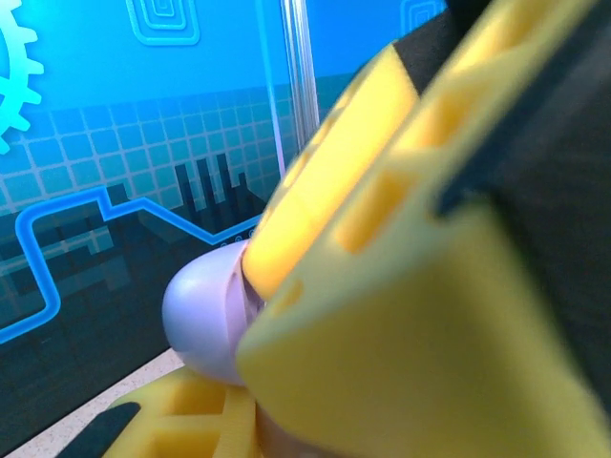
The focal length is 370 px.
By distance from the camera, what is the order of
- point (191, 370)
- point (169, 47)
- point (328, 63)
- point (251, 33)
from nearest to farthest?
1. point (191, 370)
2. point (169, 47)
3. point (251, 33)
4. point (328, 63)

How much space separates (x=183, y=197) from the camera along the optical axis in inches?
24.73

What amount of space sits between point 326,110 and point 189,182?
13.11 inches

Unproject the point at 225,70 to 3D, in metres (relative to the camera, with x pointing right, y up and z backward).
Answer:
(-0.142, 0.282, -0.659)

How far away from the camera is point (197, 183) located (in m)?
0.645

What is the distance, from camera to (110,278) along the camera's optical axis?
550mm

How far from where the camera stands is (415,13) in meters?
0.611

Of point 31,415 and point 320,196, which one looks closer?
point 320,196

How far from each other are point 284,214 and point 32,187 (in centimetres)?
51.2

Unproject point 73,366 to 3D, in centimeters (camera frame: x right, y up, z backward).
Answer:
(-33.0, -19.8, -52.5)

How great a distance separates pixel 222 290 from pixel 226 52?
2.255ft

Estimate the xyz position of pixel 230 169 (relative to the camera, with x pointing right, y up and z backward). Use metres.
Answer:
(-0.140, 0.111, -0.696)

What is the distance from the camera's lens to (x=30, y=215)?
46.4cm

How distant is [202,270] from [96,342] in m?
0.583

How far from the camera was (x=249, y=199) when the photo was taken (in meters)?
0.741

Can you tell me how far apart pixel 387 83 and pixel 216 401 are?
0.074m

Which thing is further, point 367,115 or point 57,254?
point 57,254

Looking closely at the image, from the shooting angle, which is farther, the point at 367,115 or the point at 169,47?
the point at 169,47

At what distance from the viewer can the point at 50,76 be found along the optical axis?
46.3 centimetres

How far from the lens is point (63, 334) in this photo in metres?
0.510

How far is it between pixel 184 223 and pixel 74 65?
27.4 centimetres

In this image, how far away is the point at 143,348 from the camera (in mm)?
604

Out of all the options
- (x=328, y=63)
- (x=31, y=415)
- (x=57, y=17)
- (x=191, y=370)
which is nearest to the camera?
(x=191, y=370)
